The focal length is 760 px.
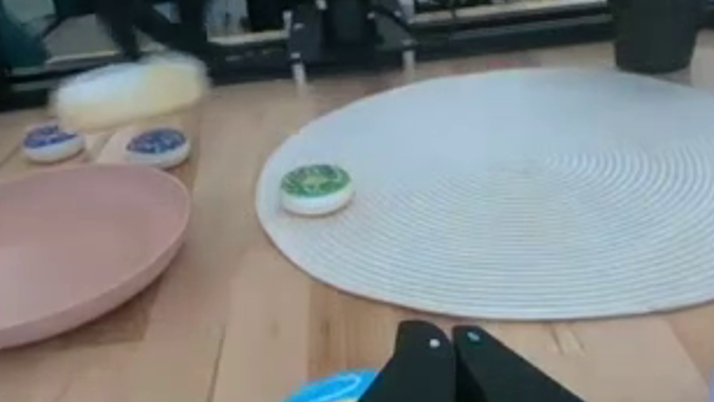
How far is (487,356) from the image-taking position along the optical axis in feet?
0.303

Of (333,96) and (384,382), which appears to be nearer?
(384,382)

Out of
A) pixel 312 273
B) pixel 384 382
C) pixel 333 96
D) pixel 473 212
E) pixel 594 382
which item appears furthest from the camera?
pixel 333 96

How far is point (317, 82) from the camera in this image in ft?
2.396

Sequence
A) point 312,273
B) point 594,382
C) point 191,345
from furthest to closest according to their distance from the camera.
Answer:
point 312,273
point 191,345
point 594,382

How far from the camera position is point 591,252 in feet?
1.372

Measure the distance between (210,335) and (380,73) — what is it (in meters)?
0.402

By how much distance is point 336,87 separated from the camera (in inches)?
28.00

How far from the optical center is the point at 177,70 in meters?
0.444

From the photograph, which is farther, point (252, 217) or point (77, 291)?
point (252, 217)

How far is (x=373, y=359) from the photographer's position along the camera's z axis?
0.361 metres

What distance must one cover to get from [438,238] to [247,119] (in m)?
0.273

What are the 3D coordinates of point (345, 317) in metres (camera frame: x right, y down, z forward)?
(-0.006, 0.061, 0.393)

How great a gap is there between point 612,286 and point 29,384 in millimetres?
299

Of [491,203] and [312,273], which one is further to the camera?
[491,203]

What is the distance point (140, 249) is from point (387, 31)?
383 millimetres

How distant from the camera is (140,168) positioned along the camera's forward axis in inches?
20.86

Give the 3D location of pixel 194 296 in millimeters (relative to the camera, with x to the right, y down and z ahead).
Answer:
(-92, 54, 427)

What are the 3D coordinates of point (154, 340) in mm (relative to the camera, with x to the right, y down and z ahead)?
(-106, 73, 395)

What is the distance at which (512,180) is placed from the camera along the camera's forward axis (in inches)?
19.81

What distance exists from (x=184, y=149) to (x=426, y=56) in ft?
0.909

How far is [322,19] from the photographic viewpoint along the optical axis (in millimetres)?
748

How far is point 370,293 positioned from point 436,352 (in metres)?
0.313
